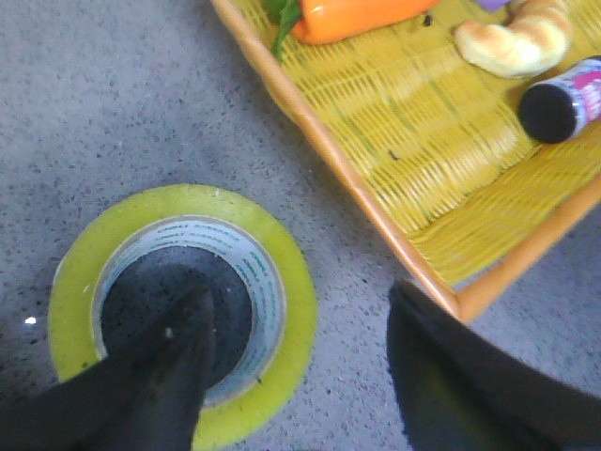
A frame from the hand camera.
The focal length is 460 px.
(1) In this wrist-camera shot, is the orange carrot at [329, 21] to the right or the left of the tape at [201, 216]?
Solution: right
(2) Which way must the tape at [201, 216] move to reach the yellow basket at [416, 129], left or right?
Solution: right
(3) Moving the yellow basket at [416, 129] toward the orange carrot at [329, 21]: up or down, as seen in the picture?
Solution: up
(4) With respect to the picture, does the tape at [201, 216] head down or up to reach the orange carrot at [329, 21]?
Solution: up
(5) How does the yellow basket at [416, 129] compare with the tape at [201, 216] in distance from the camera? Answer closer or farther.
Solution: farther
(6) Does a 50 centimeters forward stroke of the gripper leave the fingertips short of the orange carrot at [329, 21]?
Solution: no
